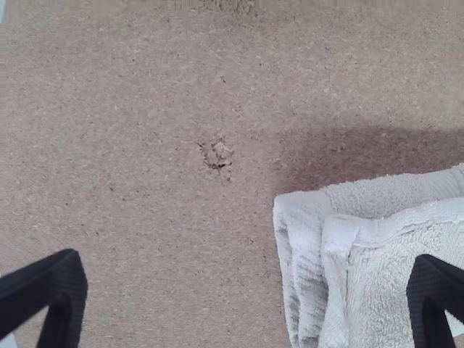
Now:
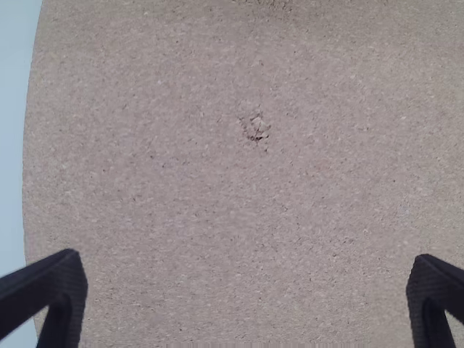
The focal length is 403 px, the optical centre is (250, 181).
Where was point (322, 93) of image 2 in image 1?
[291, 111]
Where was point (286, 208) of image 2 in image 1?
[251, 241]
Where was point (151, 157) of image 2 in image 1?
[111, 190]
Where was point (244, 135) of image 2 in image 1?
[205, 164]
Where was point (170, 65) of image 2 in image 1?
[125, 89]
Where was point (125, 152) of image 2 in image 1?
[84, 184]
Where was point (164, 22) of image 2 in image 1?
[118, 41]
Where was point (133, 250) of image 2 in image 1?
[99, 283]
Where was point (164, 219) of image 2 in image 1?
[127, 252]
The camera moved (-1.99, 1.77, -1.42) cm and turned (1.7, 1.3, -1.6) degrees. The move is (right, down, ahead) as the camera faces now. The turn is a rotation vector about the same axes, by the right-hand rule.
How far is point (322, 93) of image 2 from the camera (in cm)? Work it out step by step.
Same point in image 1: (291, 111)
Lens distortion: small
Corrected for the turn = (291, 111) rotated by (-1.7, -1.3, 1.6) degrees = (283, 124)
Shift in x = 283 - 322 = -39 px
Pixels from centre = 283 - 250 = 33 px
Depth = (focal length * move right - pixels from centre * move ahead) / shift = (403 * (-1.99) - 33 * (-1.42)) / (-39) = (-801.97 - (-46.86)) / (-39) = -755.11 / (-39) = 19.4 cm
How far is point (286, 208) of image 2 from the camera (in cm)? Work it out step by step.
Same point in image 1: (251, 241)
Lens distortion: small
Corrected for the turn = (251, 241) rotated by (-1.7, -1.3, 1.6) degrees = (240, 253)
Shift in x = 240 - 286 = -46 px
Pixels from centre = 240 - 250 = -10 px
Depth = (focal length * move right - pixels from centre * move ahead) / shift = (403 * (-1.99) - (-10) * (-1.42)) / (-46) = (-801.97 - 14.2) / (-46) = -816.17 / (-46) = 17.7 cm
